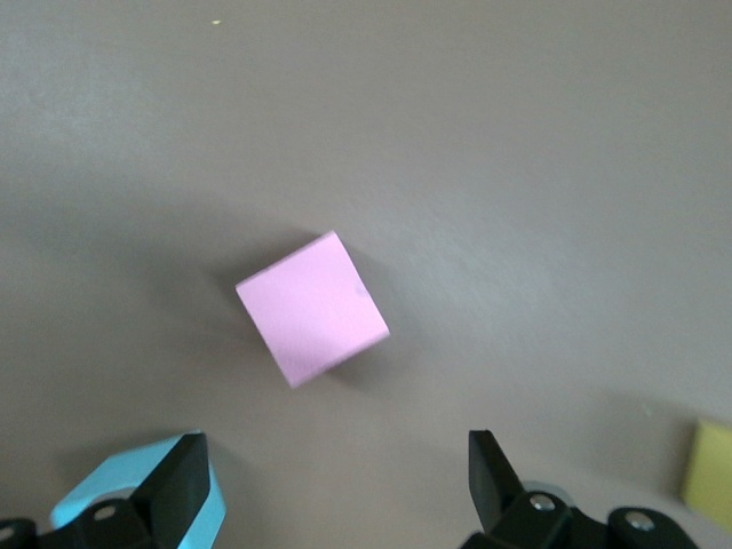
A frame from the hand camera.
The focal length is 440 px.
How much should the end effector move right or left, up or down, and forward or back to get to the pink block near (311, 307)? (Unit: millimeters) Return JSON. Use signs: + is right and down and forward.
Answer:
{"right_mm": -18, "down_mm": -36, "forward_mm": 69}
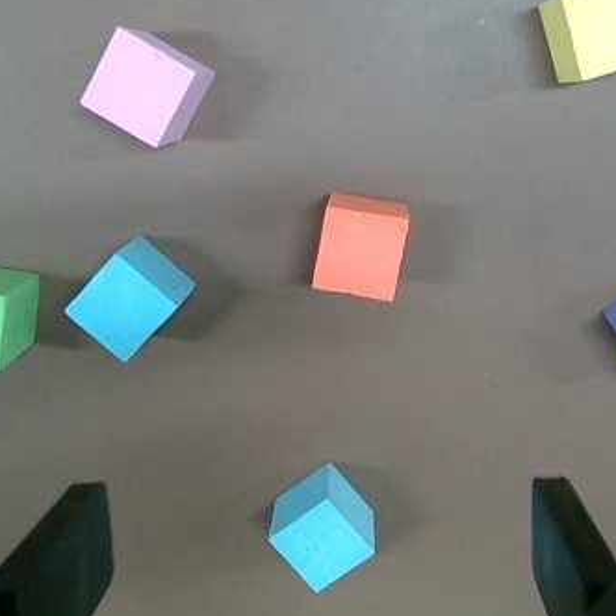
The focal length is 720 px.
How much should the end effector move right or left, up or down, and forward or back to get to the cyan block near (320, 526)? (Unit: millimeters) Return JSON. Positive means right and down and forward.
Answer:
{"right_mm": -24, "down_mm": 219, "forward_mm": 375}
